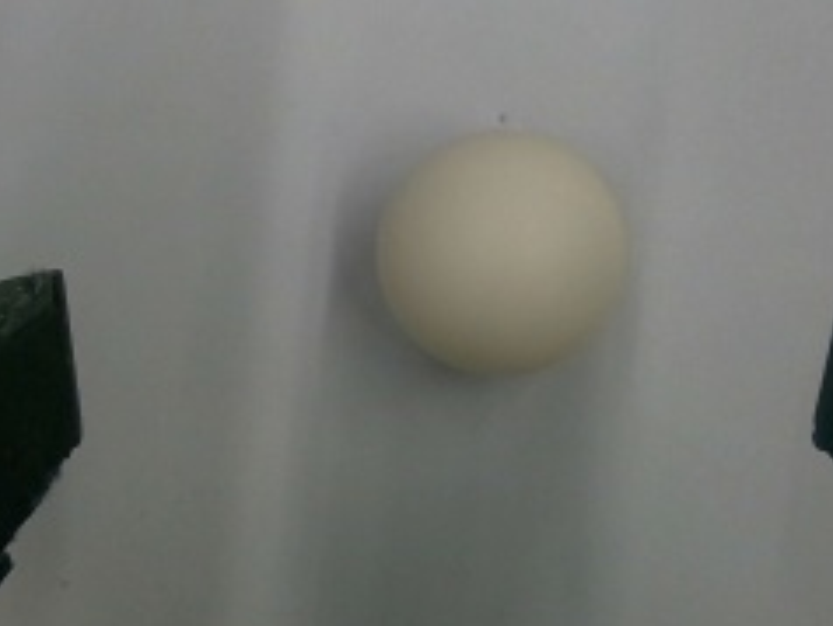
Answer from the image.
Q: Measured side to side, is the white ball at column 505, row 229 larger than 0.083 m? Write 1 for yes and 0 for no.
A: 0
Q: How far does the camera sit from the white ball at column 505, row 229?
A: 0.111 m.
